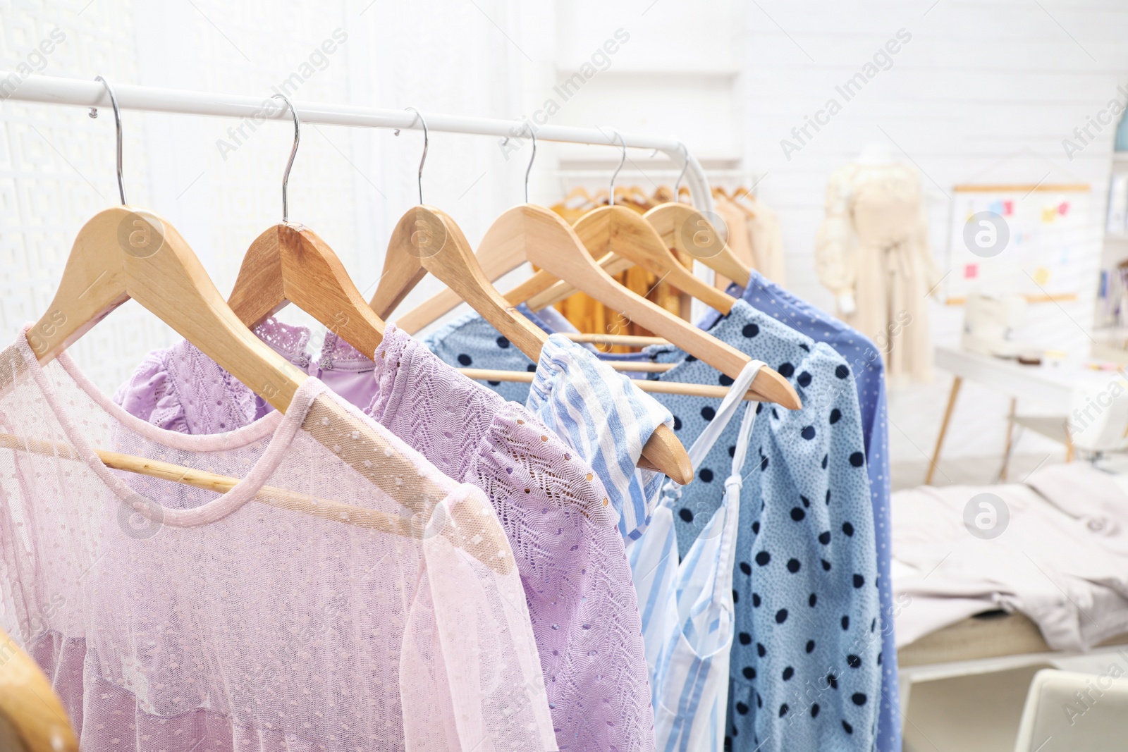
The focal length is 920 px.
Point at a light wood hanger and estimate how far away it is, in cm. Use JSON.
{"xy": [206, 323], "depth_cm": 63.3}
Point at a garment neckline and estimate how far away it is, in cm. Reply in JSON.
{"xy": [176, 440], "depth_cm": 67.6}
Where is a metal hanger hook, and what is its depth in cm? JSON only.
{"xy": [118, 132], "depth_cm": 66.4}
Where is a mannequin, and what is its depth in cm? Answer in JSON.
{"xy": [880, 259], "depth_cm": 300.7}
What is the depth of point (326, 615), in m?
0.629
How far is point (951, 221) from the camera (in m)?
3.473
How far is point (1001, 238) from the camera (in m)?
3.529
